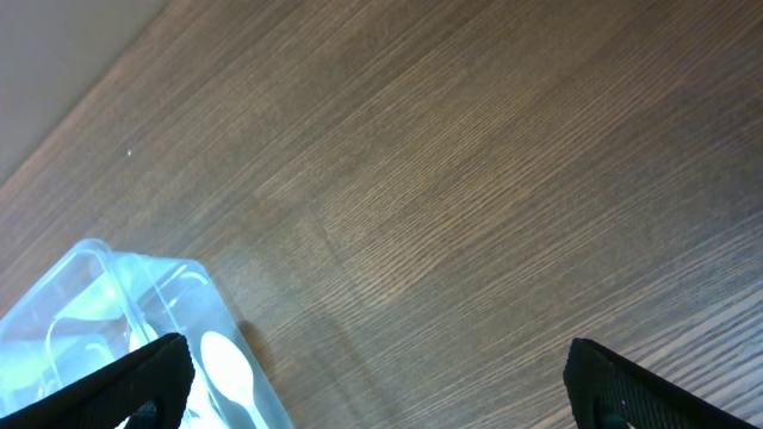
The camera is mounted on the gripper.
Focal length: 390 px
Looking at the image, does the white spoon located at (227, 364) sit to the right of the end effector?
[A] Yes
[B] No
B
